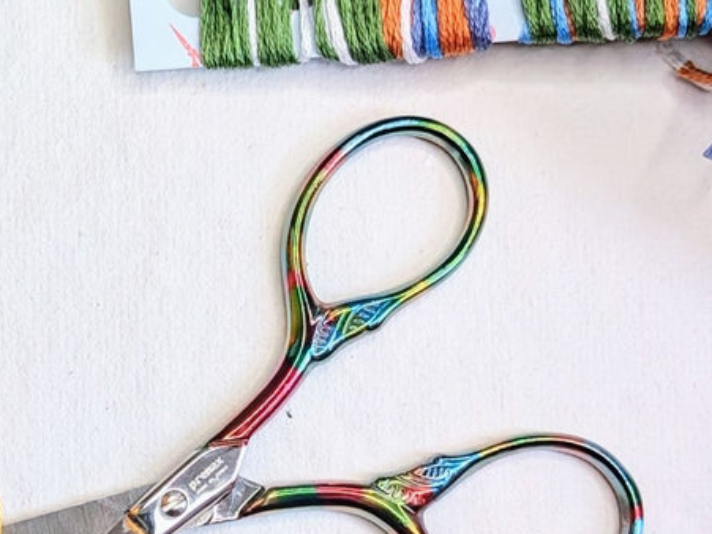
viewer distance to the scissors seen at 226,452 (centimeters): 25.9
depth reading for the scissors handle loop seen at 442,476 (centimeters): 26.1
point-to-point distance the scissors handle loop seen at 442,476–the scissors seen at 226,452 (centimeters): 2.8
